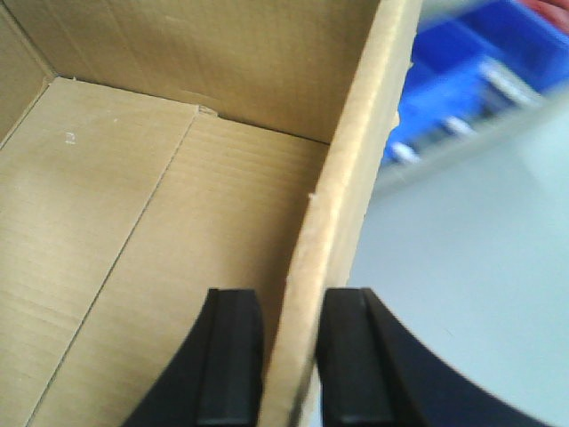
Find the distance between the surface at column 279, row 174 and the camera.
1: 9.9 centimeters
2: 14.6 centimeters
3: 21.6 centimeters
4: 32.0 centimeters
4
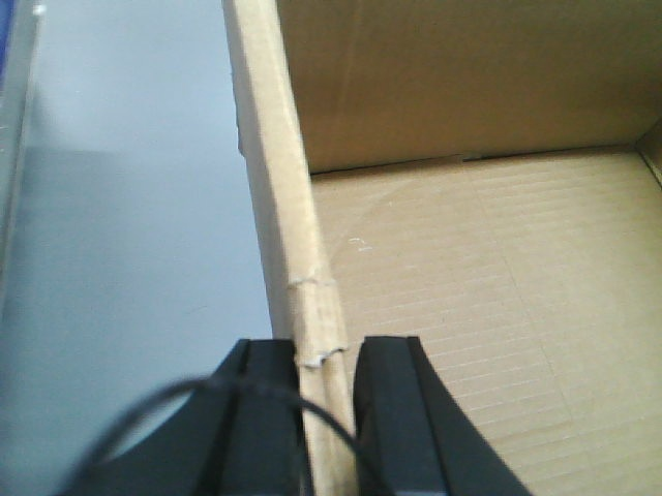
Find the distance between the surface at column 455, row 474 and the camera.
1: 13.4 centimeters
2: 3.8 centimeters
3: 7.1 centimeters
3
